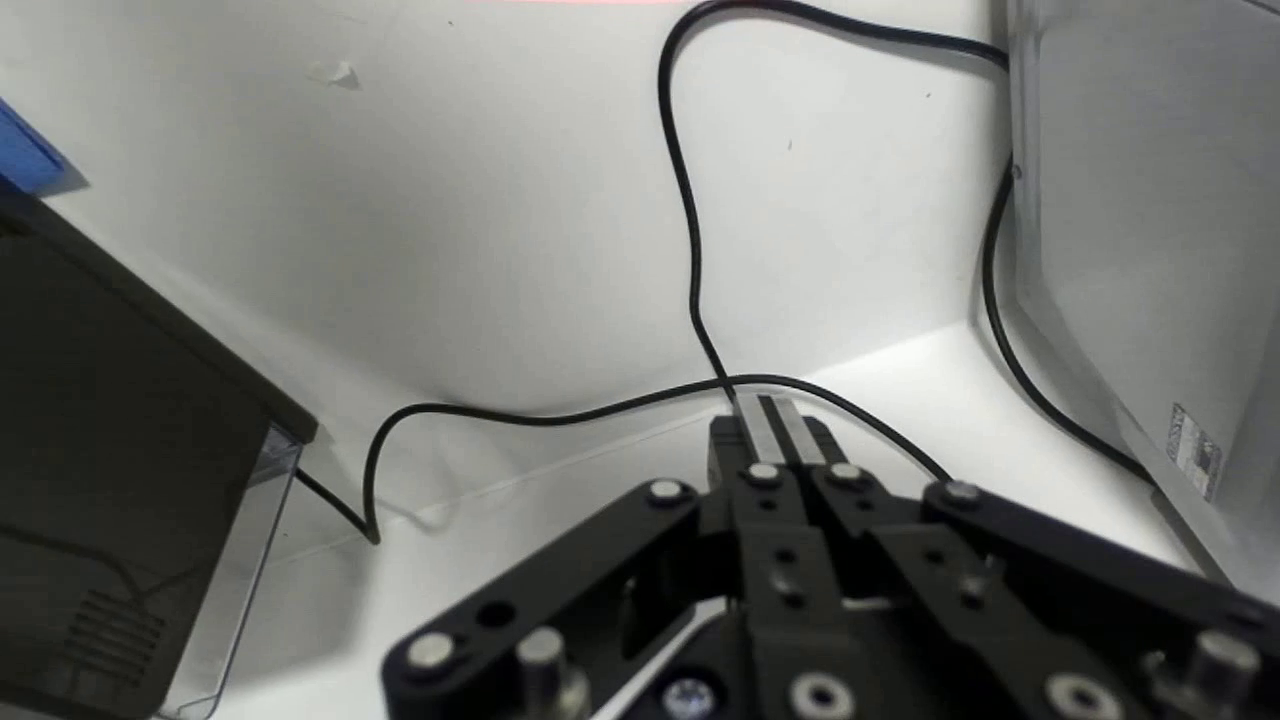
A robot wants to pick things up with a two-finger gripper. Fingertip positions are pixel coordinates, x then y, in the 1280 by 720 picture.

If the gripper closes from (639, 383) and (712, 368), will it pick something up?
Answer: No

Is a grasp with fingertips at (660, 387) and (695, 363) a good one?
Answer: No

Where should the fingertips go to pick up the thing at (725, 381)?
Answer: [[666, 350], [684, 399]]

